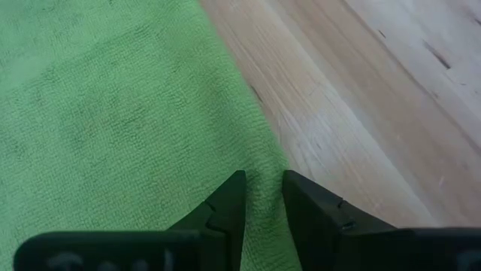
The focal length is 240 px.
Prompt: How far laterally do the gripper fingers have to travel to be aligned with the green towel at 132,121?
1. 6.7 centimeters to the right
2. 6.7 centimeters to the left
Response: 2.

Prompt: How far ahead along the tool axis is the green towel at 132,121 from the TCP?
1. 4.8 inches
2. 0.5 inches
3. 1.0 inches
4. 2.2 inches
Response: 3.

